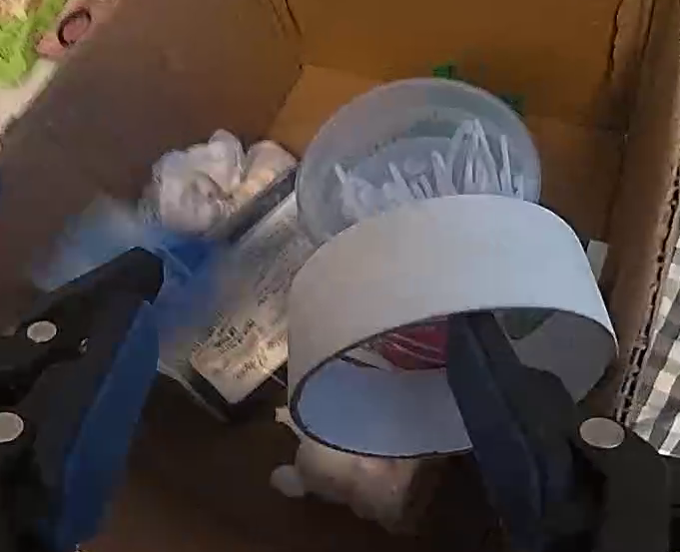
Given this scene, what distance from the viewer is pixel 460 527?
260 millimetres

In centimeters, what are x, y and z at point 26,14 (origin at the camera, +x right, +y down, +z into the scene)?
(-27.1, -21.5, 44.5)

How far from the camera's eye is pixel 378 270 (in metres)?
0.124

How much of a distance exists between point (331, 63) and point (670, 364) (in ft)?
0.852

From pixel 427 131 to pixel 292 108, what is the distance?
22.3cm

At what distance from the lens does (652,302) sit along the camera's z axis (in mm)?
147

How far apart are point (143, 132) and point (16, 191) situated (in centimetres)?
7.4

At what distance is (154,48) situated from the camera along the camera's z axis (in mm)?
260

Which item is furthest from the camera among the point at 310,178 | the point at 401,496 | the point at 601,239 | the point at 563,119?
the point at 563,119

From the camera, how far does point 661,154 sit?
0.535ft

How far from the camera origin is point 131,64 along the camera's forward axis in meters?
0.251

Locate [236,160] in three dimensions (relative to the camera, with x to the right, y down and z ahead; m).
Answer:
(-0.049, -0.054, 0.283)

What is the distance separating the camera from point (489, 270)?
0.118 m

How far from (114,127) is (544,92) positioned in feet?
0.708

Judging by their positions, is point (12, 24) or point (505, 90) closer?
point (505, 90)

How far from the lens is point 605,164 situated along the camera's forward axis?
302 mm

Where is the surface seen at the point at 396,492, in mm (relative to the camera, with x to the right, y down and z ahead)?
(23, 85, 231)

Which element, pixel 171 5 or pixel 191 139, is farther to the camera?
pixel 191 139

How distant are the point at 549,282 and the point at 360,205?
0.056 metres

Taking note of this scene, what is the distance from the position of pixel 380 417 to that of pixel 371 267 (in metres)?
0.058

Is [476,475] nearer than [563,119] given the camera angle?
Yes

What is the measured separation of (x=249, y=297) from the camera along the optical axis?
27.6 cm

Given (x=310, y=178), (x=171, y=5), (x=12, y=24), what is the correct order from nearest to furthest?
(x=310, y=178), (x=171, y=5), (x=12, y=24)
